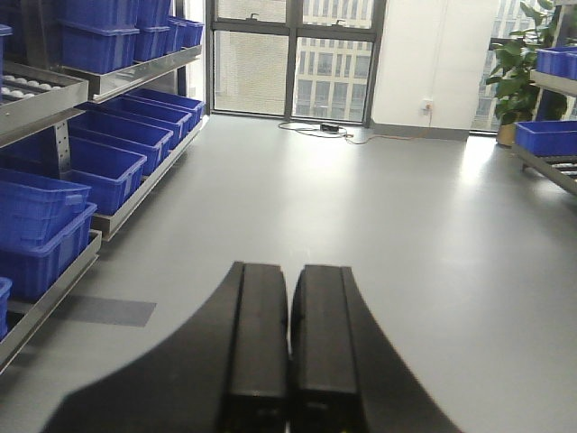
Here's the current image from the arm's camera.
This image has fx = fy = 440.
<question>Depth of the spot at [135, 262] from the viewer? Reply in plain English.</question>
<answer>Estimated at 6.3 feet.</answer>
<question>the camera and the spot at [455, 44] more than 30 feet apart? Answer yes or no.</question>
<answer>no</answer>
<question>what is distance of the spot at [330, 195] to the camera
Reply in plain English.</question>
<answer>The depth is 8.4 feet.</answer>
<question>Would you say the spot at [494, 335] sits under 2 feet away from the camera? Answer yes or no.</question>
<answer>no</answer>
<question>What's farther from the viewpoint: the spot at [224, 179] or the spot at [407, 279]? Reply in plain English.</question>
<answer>It would be the spot at [224, 179].</answer>
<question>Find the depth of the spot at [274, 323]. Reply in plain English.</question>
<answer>It's about 0.3 feet away.</answer>
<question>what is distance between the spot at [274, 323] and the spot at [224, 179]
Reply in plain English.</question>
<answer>Looks like 9.3 feet.</answer>
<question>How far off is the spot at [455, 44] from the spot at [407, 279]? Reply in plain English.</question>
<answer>Looks like 10.2 feet.</answer>
